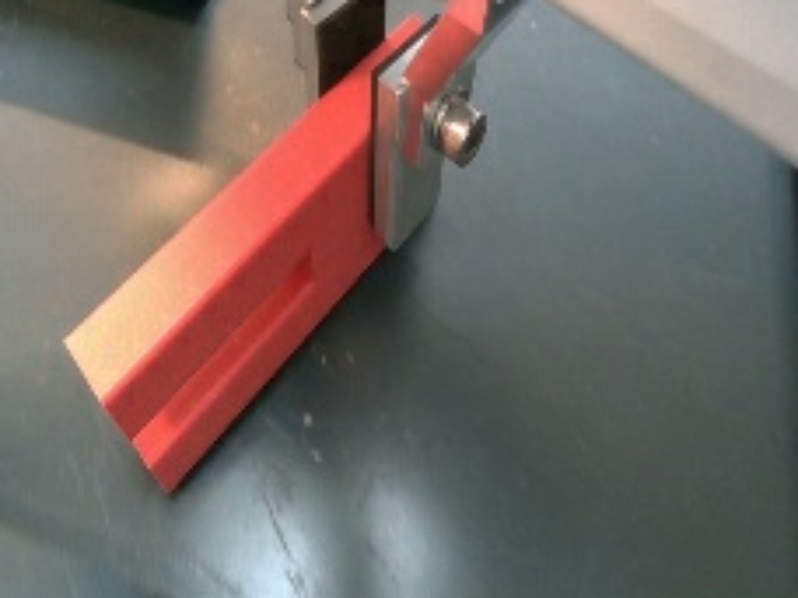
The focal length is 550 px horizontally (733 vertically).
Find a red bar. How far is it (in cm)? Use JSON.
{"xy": [176, 354], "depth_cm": 11.8}
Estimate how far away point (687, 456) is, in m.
0.141
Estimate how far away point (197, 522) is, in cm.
13.2
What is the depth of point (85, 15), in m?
0.196
